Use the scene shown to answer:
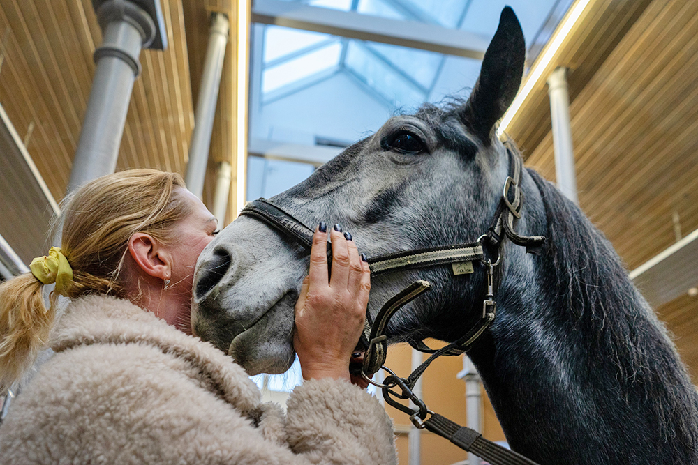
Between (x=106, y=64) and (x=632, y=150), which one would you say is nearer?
(x=106, y=64)

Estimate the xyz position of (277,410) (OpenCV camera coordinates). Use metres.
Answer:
(-0.13, 0.33, 0.98)

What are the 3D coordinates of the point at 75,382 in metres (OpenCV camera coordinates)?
(-0.43, 0.23, 0.82)

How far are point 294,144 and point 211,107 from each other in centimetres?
200

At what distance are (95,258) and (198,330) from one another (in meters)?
0.34

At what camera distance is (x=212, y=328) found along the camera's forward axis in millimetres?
1031

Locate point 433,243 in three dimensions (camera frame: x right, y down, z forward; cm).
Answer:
(20, 3, 121)

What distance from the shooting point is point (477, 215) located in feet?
4.12

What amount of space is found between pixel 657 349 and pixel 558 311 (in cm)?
22

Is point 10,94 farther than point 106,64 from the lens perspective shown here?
Yes

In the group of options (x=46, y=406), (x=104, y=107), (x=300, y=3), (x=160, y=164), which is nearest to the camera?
(x=46, y=406)

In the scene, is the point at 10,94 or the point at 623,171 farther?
the point at 623,171

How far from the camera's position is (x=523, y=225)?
129cm

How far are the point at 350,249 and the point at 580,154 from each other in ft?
17.5

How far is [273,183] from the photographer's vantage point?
8.04m

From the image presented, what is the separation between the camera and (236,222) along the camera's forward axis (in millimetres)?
1166

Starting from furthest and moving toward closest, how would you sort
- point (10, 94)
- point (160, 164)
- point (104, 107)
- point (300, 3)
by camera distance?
point (160, 164) → point (300, 3) → point (10, 94) → point (104, 107)

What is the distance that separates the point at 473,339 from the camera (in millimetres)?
1165

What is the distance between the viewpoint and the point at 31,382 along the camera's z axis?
0.86 metres

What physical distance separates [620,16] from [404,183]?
3.81 metres

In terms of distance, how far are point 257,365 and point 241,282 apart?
6.5 inches

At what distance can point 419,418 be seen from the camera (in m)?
1.16

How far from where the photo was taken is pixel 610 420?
1086 mm
